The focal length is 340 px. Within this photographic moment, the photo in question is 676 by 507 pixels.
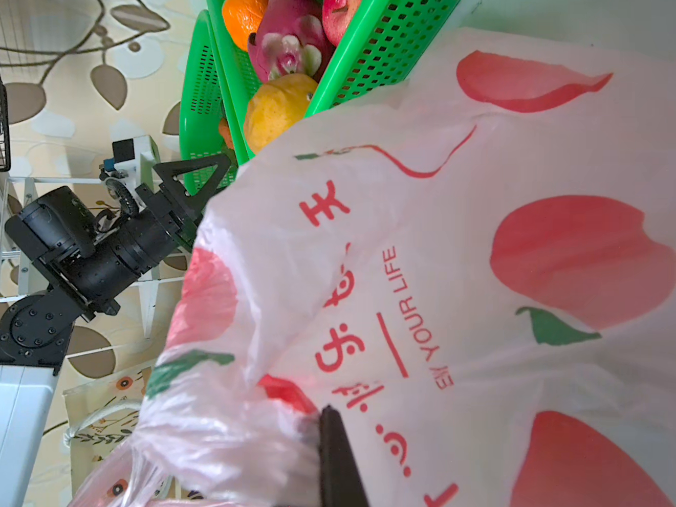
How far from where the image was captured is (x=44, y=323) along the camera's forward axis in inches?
12.79

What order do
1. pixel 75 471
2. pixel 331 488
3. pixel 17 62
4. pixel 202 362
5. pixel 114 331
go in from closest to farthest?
pixel 331 488 → pixel 202 362 → pixel 17 62 → pixel 75 471 → pixel 114 331

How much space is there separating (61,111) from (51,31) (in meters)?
0.140

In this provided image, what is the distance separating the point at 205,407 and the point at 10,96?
0.681 m

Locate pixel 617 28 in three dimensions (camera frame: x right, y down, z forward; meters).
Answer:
(0.140, -0.106, 0.174)

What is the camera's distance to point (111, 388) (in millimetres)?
625

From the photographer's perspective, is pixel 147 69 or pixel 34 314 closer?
pixel 34 314

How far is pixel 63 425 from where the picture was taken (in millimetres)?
710

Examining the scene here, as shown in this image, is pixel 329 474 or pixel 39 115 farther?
pixel 39 115

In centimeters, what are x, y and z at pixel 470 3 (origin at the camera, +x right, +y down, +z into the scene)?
(9.1, -16.2, 23.4)

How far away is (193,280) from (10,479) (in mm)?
375

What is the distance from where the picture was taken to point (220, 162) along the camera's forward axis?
0.383 metres

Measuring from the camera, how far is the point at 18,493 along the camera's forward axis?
1.053ft

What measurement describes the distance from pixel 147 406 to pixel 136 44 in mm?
590

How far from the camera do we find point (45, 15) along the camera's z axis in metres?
0.428

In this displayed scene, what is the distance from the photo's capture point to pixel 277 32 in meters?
0.293

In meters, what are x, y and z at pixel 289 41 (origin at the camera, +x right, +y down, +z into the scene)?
(-0.042, -0.174, 0.290)

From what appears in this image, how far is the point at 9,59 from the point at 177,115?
243 mm

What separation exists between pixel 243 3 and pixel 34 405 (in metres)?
0.427

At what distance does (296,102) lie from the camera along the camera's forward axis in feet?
0.846

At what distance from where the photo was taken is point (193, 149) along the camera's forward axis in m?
0.618

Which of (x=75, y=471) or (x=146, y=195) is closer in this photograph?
(x=146, y=195)

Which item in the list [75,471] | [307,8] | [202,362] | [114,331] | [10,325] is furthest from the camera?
[114,331]
